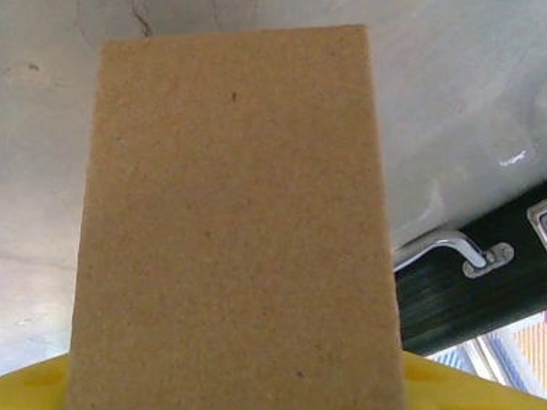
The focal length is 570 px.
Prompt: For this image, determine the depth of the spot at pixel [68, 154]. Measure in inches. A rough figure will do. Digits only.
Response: 5

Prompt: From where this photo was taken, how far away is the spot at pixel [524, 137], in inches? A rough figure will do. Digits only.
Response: 10

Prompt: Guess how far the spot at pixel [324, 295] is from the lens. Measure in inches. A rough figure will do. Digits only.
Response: 3

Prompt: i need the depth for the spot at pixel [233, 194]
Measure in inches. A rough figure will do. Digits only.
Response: 3

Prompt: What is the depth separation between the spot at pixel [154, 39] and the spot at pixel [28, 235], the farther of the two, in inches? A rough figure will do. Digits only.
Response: 3

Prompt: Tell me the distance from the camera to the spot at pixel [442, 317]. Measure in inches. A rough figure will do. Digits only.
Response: 16

